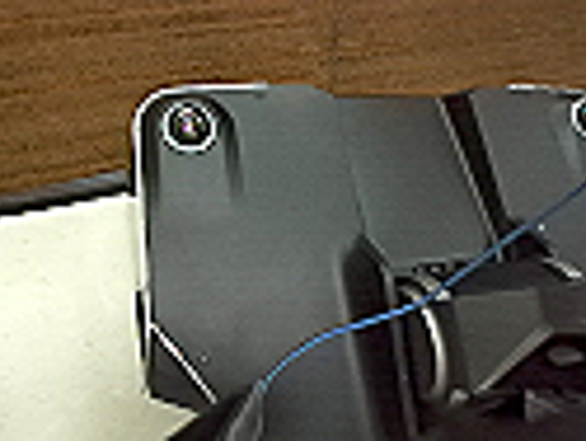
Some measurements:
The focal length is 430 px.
How far away does pixel (x=569, y=133) sit from the point where this was shot? Tell me briefly. Answer: About 57.2 cm.
What distance is pixel (x=363, y=91) from the camera at? Tell me briefly. Answer: About 89.0 cm.
Distance, pixel (x=203, y=143) to pixel (x=363, y=91)? Answer in a sentence. Answer: It's about 54.0 cm.
Estimate how far from the lens pixel (x=203, y=143) is. Answer in a sentence. Answer: It's about 44.7 cm away.
Could you tell me how far apart pixel (x=410, y=344) and pixel (x=475, y=410) really are? Answer in a sentence. Answer: They're about 7.1 cm apart.
Give me the range from the camera to pixel (x=400, y=124). Answer in a sentence. Answer: The camera is 55.3 cm from pixel (x=400, y=124).
